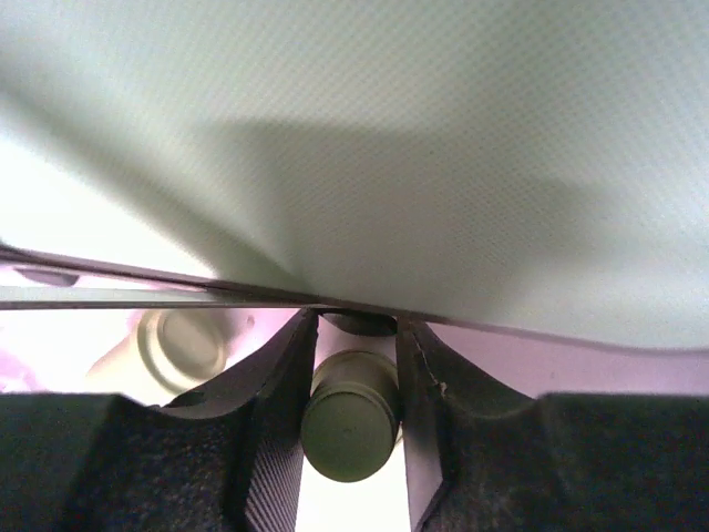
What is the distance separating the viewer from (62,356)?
175 mm

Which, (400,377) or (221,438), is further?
(400,377)

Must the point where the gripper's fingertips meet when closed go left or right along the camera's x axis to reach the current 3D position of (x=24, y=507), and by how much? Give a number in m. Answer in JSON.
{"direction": "left", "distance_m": 0.017}

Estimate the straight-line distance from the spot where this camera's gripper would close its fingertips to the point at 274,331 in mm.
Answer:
26

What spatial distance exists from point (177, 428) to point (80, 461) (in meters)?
0.013

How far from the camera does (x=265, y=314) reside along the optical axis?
0.518ft

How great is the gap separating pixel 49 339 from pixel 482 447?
0.623ft

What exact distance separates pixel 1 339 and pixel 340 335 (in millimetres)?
147

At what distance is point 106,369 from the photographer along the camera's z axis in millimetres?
166

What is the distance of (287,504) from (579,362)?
0.098 metres

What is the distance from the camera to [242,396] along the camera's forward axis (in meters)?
0.077

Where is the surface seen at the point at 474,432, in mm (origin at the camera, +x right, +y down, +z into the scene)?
(13, 19, 49)

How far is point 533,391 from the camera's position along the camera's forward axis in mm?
139

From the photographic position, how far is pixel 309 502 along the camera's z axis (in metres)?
0.153

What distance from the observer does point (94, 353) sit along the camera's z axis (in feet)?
0.564

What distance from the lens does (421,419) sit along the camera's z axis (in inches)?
3.44

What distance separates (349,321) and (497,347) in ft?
0.164

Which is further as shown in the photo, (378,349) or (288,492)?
(378,349)

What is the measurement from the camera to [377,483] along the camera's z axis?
14.8 centimetres

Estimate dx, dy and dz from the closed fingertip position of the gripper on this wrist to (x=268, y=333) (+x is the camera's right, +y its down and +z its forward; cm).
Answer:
(-2.7, 0.5, 0.8)

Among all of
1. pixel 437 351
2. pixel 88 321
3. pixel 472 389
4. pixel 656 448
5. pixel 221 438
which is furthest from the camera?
pixel 88 321

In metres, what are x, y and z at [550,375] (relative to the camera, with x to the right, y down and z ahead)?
(0.061, 0.034, 0.138)

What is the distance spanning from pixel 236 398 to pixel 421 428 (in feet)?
0.123

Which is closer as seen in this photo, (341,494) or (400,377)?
(400,377)

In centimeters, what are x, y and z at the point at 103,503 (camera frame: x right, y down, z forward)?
(-2.0, 1.9, 3.4)

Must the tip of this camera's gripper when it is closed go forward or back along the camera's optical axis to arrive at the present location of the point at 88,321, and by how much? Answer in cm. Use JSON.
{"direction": "forward", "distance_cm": 2.4}

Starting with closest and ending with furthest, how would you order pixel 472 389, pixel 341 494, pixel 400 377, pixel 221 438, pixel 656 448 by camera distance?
pixel 656 448, pixel 221 438, pixel 472 389, pixel 400 377, pixel 341 494
